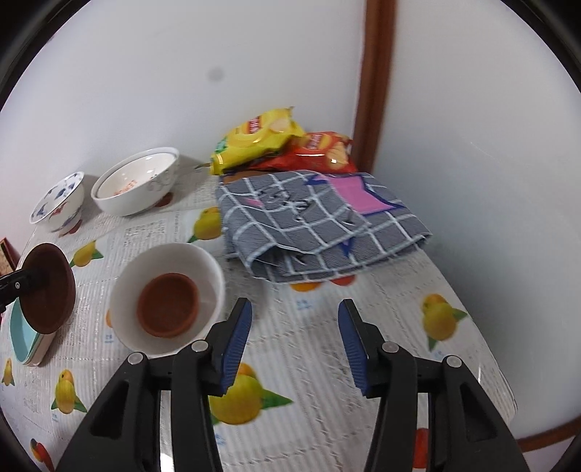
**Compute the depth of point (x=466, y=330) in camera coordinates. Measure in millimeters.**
210

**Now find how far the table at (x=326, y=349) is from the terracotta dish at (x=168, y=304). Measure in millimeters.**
162

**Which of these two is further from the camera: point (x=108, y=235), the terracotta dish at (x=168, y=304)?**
point (x=108, y=235)

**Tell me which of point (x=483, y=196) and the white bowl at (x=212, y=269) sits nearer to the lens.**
white bowl at (x=212, y=269)

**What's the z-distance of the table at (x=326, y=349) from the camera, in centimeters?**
20.6

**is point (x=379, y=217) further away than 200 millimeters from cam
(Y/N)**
Y

